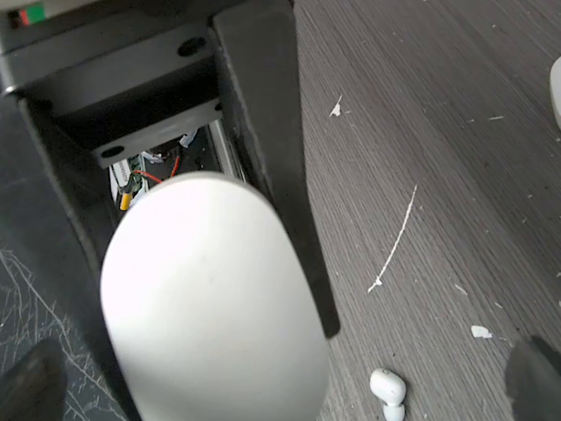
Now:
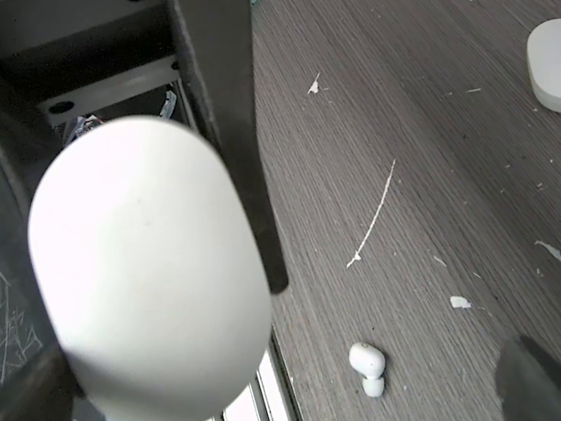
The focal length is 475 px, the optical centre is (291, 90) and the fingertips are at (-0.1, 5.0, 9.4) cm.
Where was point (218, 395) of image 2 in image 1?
out of view
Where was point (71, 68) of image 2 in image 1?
[122, 115]
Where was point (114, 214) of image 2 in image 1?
[179, 273]
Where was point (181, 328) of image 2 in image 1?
[246, 381]
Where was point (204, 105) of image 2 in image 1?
[255, 157]
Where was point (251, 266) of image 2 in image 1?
[307, 315]
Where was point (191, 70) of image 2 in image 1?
[243, 123]
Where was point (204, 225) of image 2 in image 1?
[264, 278]
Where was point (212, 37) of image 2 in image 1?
[261, 91]
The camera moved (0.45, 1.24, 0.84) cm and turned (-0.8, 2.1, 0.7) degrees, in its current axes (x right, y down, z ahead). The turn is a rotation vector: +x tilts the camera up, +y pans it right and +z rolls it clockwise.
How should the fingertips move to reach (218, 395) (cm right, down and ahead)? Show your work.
In image 1: out of view, so can't triangulate
Estimated depth ≈ 9.4 cm
Right of the camera ≈ -1.4 cm
Down from the camera ≈ 5.7 cm
From the fingertips = (right, down, depth) − fingertips = (-1.4, 5.7, 9.4) − (-0.1, 5.0, 9.4) = (-1.3, 0.7, 0.0) cm
Between the fingers? yes
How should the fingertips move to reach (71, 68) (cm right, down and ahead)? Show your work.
In image 1: (122, 115)
Lens distortion: small
Without the rotation = (122, 115) rotated by (0.8, -2.1, -0.7) degrees = (103, 111)
Disparity in y = 111 − 68 = 43 px
Pixels from centre = 111 − 90 = 21 px
Depth = (focal length × move down − pixels from centre × move ahead) / disparity = (475 × 1.24 − 21 × 0.84) / 43 = (589 − 17.64) / 43 = 571.36 / 43 = 13.3 cm
Right of the camera = (x − centre x) × depth / focal length = (71 − 291) × 13.3 / 475 = -6.2 cm
Down from the camera = (y − centre y) × depth / focal length = (68 − 90) × 13.3 / 475 = -0.6 cm
From the fingertips = (right, down, depth) − fingertips = (-6.2, -0.6, 13.3) − (-0.1, 5.0, 9.4) = (-6.1, -5.6, 3.9) cm
Between the fingers? no
